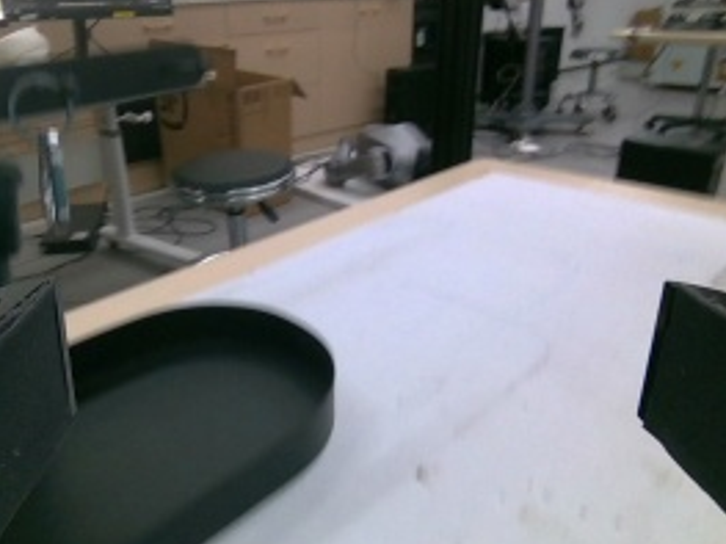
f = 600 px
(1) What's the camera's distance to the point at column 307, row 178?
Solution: 2.839m.
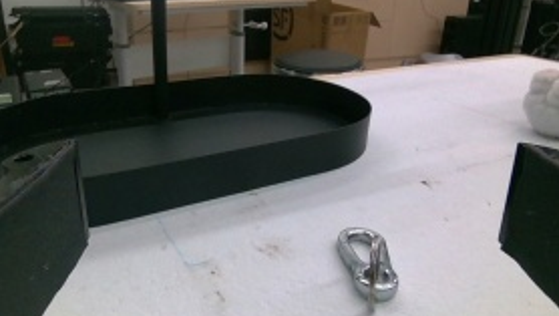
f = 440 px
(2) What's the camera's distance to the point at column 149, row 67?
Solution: 1.830m.
